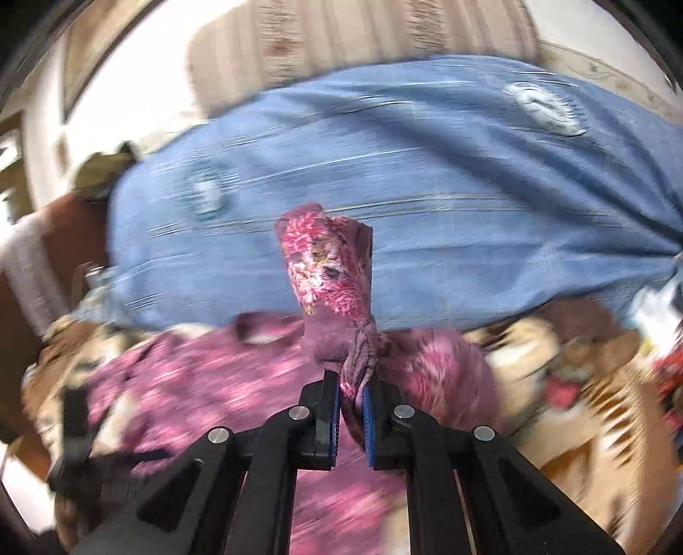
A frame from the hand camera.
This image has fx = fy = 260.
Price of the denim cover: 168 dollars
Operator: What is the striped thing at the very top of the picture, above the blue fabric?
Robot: It looks like a beige striped cushion or bolster.
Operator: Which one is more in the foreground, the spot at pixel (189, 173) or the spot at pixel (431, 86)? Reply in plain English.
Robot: Weighing the spot at pixel (189, 173) against the spot at pixel (431, 86) for camera distance, the nearer is the spot at pixel (431, 86).
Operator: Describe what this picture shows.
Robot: A black gripper holds up part of a pink and purple flowered garment in front of a seat draped in blue denim, with a patterned brown and cream blanket underneath and a striped cushion on top.
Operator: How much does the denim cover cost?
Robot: The denim cover costs 168 dollars.
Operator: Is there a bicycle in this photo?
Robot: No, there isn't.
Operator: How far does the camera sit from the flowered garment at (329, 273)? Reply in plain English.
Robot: The estimated depth of the flowered garment at (329, 273) from the camera is 12.4 cm.
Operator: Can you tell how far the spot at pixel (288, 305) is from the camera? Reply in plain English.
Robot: Along the camera's viewing axis, the spot at pixel (288, 305) is 42.5 cm out.
